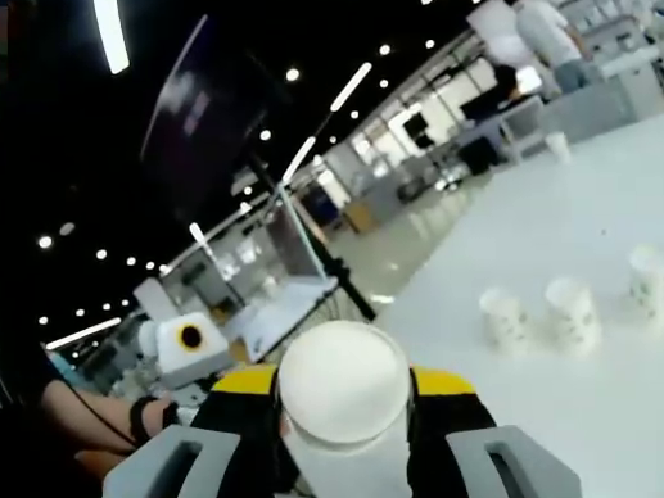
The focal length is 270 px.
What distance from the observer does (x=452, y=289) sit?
1.794ft

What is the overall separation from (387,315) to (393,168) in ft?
16.608

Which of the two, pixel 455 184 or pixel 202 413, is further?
pixel 455 184

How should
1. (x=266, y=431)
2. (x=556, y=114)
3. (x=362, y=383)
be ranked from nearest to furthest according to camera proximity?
(x=266, y=431) < (x=362, y=383) < (x=556, y=114)

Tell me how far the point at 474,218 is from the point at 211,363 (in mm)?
824

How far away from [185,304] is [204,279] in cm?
81.2

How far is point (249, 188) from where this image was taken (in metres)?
5.427

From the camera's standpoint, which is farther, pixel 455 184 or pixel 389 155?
pixel 389 155

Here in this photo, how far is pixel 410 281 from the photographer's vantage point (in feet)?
2.376

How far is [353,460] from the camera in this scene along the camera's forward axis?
0.306 metres

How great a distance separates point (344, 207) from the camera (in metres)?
5.403

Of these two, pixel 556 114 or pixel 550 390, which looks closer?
pixel 550 390

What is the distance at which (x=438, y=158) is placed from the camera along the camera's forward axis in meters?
4.816

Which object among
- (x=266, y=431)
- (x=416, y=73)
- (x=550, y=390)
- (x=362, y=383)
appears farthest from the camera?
(x=416, y=73)

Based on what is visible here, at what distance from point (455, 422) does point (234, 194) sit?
19.169 feet

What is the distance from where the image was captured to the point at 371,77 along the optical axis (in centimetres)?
478.0

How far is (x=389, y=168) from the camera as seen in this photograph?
17.279 ft

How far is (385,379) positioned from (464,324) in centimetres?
40.4

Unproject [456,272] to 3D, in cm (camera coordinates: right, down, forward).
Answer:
(29.3, 5.6, 59.5)

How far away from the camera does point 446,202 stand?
4.241m

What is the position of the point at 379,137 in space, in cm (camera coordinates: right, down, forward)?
(95.6, -227.0, 519.2)

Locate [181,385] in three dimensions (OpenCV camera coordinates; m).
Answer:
(-0.138, 0.124, 0.199)

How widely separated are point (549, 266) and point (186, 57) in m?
0.926
